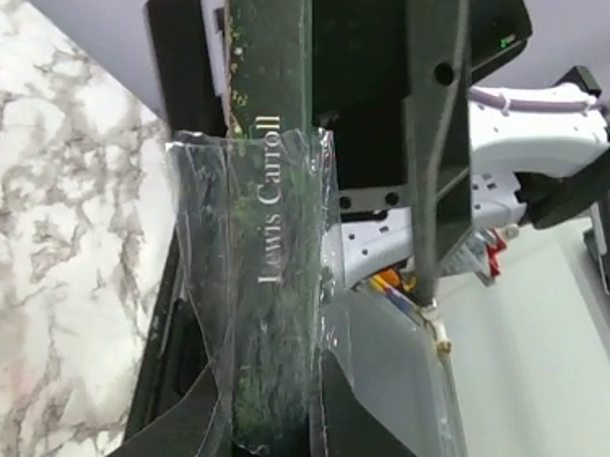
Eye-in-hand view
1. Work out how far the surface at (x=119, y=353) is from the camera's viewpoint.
Close to 54.1 centimetres.
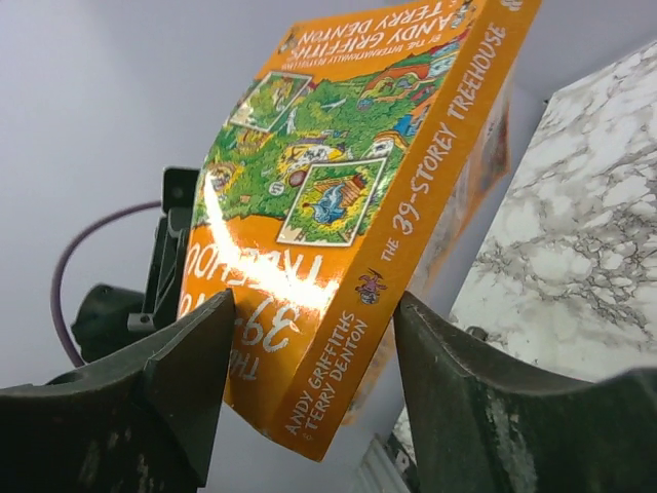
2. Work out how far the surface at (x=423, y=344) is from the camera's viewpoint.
Close to 10.7 centimetres.
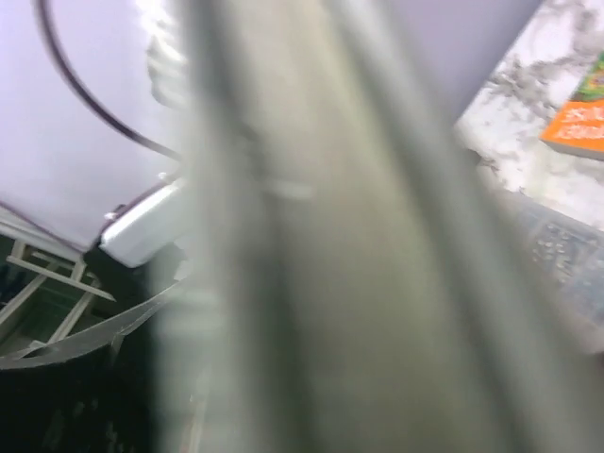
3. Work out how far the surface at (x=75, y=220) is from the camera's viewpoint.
Close to 73.0 centimetres.
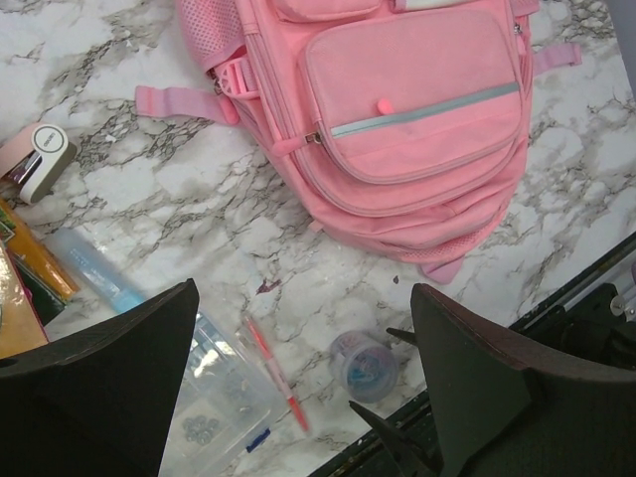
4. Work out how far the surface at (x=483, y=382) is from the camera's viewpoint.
Close to 8.5 centimetres.
